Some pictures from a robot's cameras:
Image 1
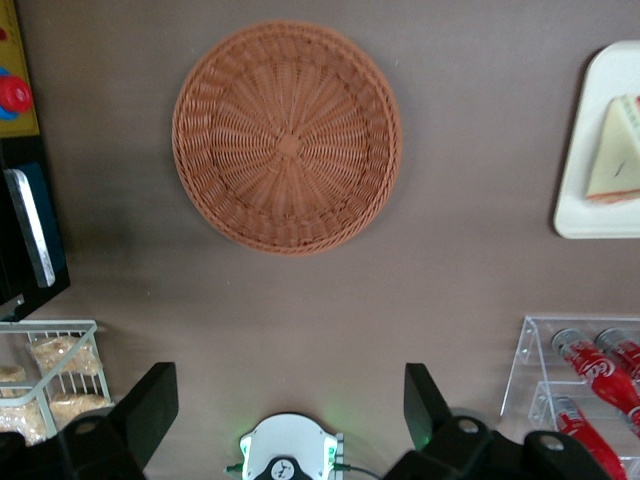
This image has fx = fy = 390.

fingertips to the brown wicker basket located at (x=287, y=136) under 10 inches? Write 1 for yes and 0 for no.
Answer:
0
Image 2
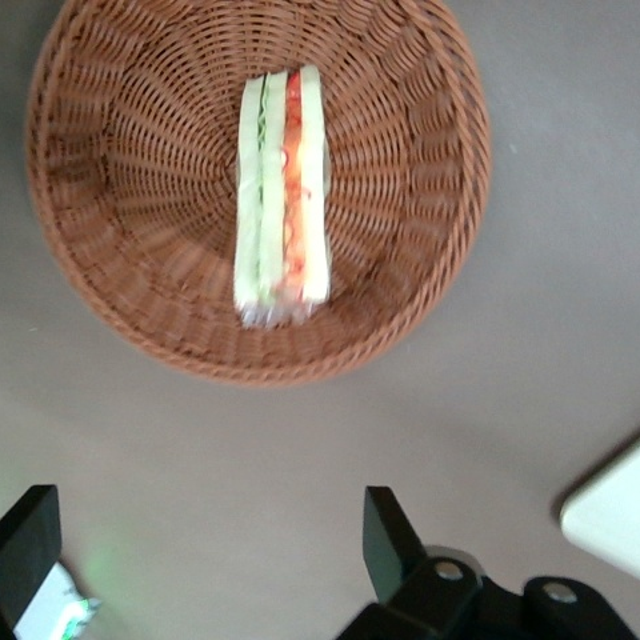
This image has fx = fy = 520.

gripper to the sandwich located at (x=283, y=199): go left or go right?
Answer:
right
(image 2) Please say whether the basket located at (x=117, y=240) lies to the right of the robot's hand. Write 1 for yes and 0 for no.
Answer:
0
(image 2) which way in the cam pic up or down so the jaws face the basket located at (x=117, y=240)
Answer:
up
